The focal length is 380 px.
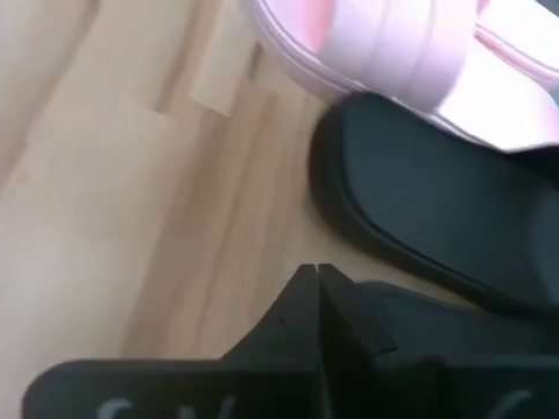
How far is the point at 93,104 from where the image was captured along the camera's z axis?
0.299 meters

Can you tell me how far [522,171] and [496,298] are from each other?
90 mm

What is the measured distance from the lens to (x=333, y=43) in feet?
0.585

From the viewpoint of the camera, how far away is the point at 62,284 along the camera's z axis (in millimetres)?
255

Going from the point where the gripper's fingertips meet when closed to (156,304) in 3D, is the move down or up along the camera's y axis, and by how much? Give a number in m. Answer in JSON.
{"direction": "down", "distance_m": 0.051}

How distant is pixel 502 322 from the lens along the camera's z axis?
0.604 ft

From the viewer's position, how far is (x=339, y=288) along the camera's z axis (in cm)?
8.7

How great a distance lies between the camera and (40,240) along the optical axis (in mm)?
257

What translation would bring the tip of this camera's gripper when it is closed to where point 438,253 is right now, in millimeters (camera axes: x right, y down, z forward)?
(64, 2, 68)

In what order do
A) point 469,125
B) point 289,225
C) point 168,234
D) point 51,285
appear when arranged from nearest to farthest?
1. point 469,125
2. point 51,285
3. point 168,234
4. point 289,225

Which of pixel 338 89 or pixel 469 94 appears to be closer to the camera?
pixel 338 89

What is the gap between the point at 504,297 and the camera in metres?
0.188

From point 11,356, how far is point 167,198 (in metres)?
0.145

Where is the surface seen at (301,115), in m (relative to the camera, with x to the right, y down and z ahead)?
(0.022, -0.097, 0.390)

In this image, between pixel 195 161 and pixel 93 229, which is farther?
pixel 195 161

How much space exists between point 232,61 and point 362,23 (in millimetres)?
221

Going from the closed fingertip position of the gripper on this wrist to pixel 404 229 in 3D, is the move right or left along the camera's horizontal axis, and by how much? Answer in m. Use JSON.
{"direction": "right", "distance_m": 0.045}

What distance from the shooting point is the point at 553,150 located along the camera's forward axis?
0.676 ft

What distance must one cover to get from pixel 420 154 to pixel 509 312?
3.66 inches

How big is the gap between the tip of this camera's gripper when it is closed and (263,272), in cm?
21.8

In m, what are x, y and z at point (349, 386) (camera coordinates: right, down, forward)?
(0.013, 0.034, 0.071)

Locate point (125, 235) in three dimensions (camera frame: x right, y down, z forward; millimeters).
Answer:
(-115, 20, 282)

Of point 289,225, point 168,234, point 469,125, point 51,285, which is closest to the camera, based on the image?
point 469,125

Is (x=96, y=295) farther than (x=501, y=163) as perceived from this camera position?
Yes

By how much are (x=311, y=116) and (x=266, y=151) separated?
7.3 cm

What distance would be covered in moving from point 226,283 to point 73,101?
186 mm

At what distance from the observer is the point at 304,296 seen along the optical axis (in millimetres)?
82
